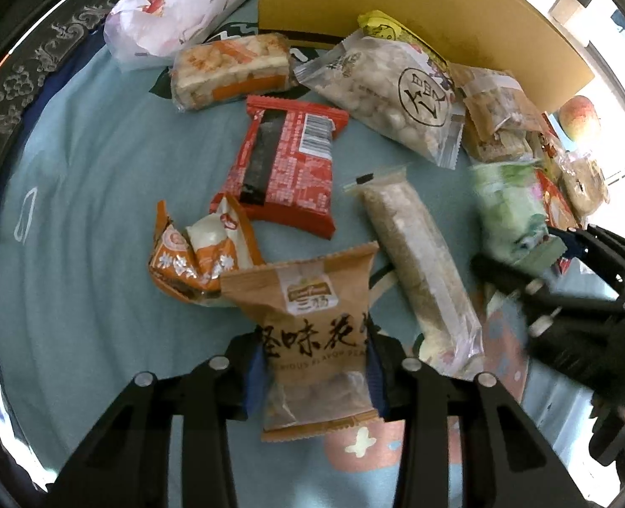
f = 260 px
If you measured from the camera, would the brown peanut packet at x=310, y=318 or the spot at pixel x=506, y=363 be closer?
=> the brown peanut packet at x=310, y=318
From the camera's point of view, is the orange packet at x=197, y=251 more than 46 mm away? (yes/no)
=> yes
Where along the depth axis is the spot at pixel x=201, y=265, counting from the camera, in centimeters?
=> ~10.3 cm
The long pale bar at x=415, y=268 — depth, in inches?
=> ~4.7 in
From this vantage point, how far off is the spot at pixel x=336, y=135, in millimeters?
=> ~150 mm
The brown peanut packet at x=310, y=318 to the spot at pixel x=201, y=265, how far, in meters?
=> ~0.051 m
